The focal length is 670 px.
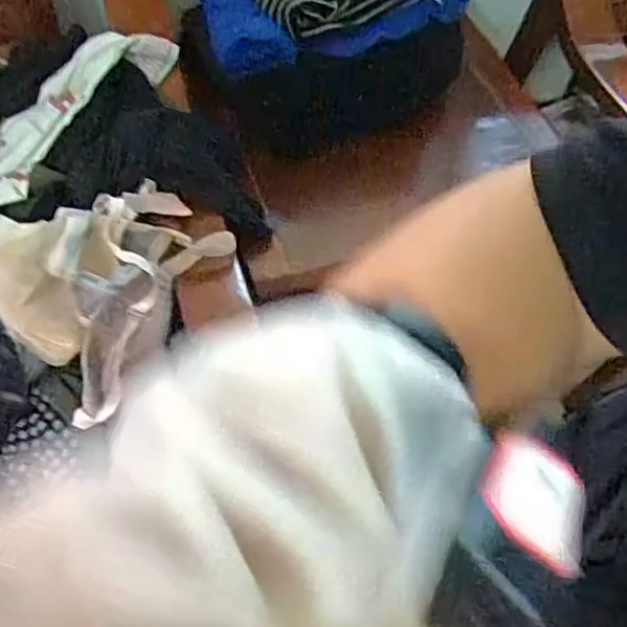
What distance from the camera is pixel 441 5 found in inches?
33.53

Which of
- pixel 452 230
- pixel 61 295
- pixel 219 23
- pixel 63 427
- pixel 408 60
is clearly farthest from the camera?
pixel 408 60

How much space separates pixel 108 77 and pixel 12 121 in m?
0.129

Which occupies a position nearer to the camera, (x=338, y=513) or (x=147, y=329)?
(x=338, y=513)

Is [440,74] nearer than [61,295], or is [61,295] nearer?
[61,295]

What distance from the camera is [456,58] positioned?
3.046ft

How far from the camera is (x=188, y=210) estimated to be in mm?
790

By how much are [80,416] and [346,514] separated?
1.796 feet

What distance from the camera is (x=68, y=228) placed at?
0.673 metres

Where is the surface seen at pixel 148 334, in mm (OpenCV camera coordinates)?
(-177, 22, 708)

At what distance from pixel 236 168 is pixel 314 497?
78.9 cm

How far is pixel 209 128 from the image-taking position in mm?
880

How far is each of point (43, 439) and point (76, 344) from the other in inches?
4.76

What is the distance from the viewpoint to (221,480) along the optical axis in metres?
0.138

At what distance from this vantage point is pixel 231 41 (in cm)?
83.6

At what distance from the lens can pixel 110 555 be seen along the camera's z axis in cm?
12.2

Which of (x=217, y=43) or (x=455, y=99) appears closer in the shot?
(x=217, y=43)

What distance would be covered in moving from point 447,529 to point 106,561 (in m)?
0.081

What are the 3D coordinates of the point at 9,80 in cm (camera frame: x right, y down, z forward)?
(-38.6, -29.7, 82.6)

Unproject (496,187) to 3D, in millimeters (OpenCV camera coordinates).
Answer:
(68, -47, 253)

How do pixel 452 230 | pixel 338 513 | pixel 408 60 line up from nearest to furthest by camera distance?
pixel 338 513, pixel 452 230, pixel 408 60

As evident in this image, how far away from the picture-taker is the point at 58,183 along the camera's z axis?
2.636ft

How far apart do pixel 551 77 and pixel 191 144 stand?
0.955m
